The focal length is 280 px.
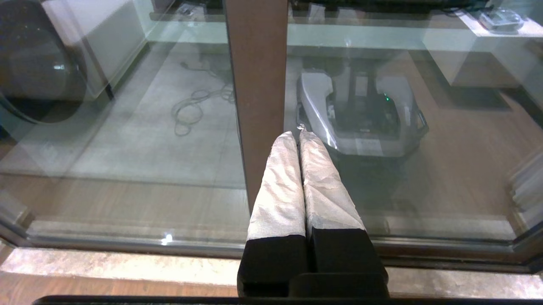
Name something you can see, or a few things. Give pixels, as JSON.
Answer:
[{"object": "floor track", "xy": [127, 243]}, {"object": "brown post", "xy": [258, 76]}, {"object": "stone sill", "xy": [106, 264]}]

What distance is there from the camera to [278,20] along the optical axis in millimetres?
174
